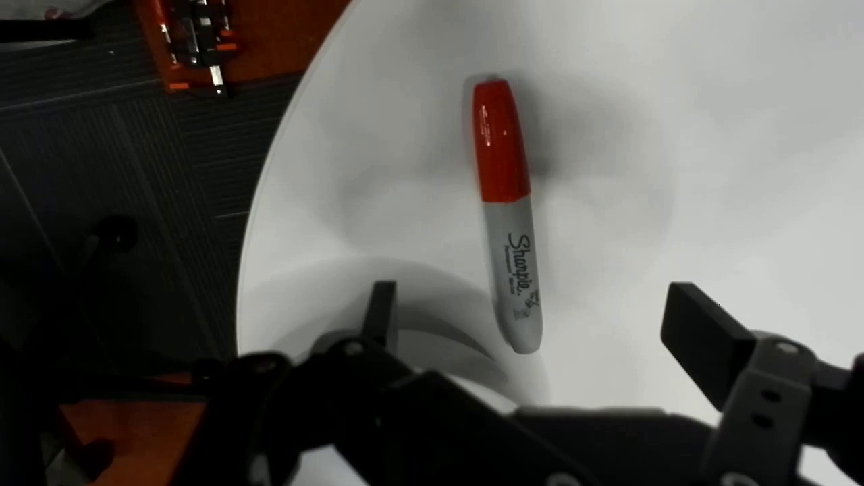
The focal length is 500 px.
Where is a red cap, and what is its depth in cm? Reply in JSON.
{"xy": [502, 166], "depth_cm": 21.2}
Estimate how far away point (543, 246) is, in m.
0.25
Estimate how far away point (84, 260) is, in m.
0.97
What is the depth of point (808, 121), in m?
0.23
